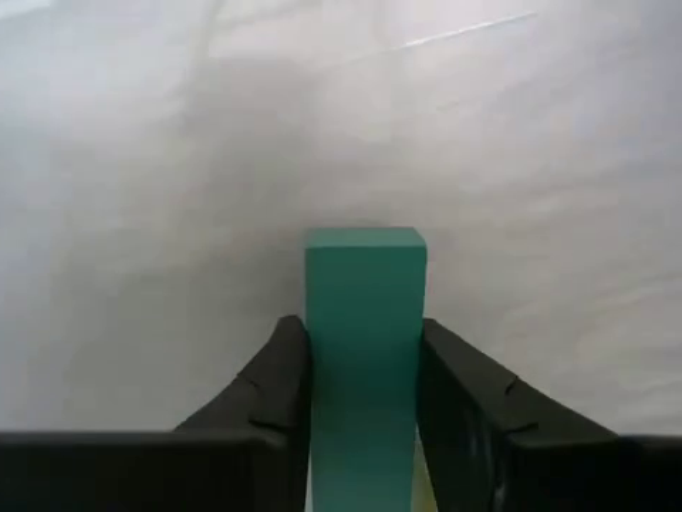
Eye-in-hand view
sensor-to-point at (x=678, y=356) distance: 160 mm
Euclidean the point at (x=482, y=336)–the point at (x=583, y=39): 84 mm
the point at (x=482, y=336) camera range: 142 mm
